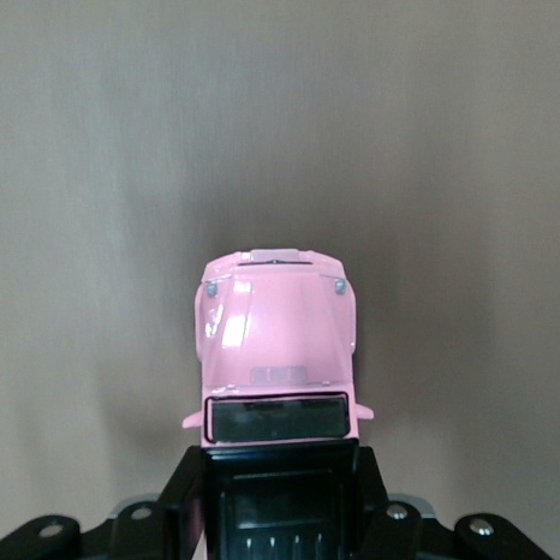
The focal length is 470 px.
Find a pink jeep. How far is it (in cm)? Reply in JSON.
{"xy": [274, 309], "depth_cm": 13.5}
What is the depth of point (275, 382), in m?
0.134
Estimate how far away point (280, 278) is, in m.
0.137
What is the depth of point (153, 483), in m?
0.168
